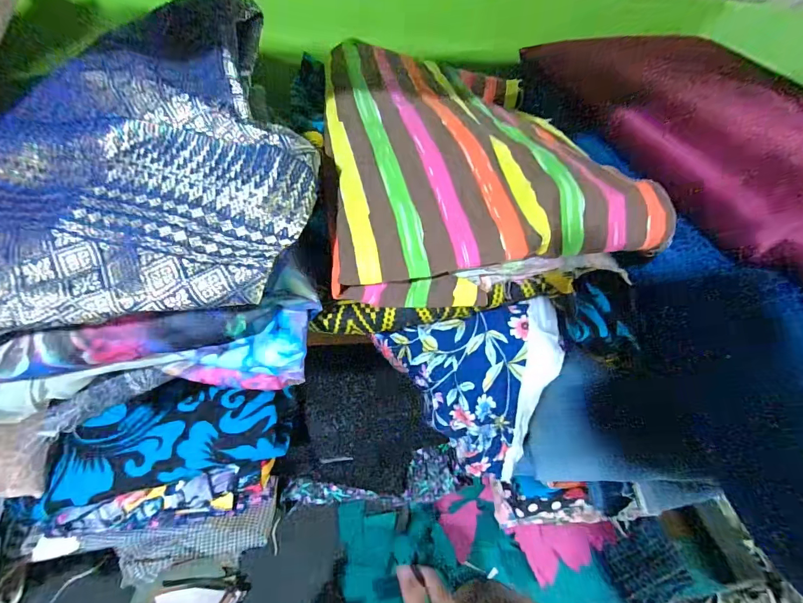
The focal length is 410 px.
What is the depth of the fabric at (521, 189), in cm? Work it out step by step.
Edges: (334, 215), (676, 215)
Physical span ~ 24.4 cm
Span in the image = 676 - 334 = 342 px
Depth = focal length * physical span / span in the image = 410 * 24.4 / 342 = 29.3 cm
